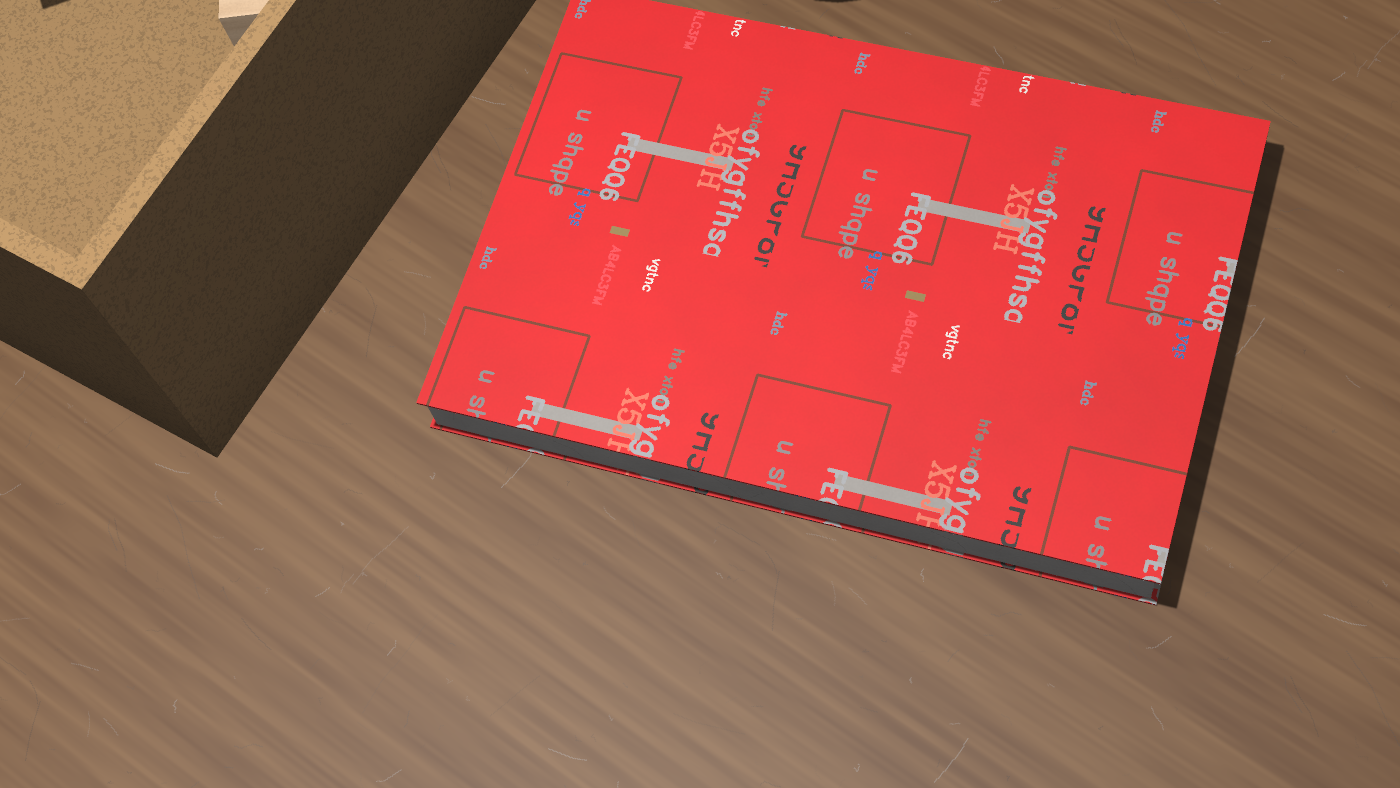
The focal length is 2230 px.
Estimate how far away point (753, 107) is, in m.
0.730
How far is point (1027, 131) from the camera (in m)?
0.715
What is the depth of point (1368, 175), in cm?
71.6
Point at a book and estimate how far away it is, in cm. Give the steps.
Position in the image: (857, 288)
Edge pixels: (497, 192), (1213, 363)
Apparent span = sqrt((1213 - 497)^2 + (363 - 192)^2) = 736 px
Physical span: about 23.4 cm
Distance from the camera = focal length * physical span / apparent span = 2230 * 23.4 / 736 = 70.9 cm
